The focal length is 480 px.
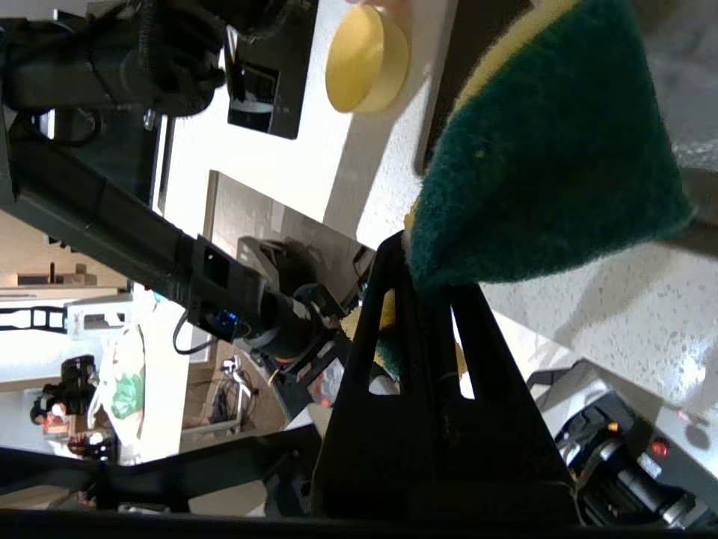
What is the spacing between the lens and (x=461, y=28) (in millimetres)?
508

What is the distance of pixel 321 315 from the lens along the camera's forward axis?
709 millimetres

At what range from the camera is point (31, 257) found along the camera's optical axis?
10.247ft

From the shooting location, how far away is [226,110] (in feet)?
3.384

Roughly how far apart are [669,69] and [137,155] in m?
1.271

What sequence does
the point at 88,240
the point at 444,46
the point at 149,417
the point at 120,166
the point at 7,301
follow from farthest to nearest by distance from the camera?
1. the point at 7,301
2. the point at 149,417
3. the point at 120,166
4. the point at 444,46
5. the point at 88,240

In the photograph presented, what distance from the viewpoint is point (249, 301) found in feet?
1.963

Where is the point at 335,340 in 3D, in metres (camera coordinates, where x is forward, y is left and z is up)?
(0.685, 0.034, -0.101)

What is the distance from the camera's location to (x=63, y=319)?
188.7cm

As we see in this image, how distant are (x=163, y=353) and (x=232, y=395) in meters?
1.963

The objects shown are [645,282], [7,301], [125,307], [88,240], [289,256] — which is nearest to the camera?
[645,282]

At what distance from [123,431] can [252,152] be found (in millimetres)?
1235

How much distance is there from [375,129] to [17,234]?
327.0cm

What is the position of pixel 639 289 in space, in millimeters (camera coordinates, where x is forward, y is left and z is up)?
(332, -198, -14)

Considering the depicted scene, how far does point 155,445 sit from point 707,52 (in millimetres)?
1669

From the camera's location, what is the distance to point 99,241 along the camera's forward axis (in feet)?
1.439

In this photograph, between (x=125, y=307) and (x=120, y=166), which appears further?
(x=125, y=307)

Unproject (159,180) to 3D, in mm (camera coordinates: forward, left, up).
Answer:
(1412, 582, 258)

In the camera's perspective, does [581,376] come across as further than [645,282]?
Yes

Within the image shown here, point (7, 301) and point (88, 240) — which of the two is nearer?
point (88, 240)

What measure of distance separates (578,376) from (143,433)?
1.387 meters

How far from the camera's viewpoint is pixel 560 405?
3.463 ft

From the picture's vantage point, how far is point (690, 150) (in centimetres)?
49.2
